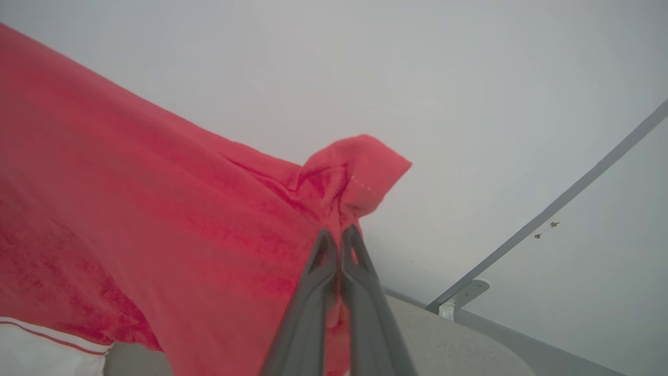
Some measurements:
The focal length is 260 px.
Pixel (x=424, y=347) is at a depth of 36.3 centimetres.
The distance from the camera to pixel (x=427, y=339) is 37.4 centimetres.
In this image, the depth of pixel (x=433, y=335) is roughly 38.2 centimetres.
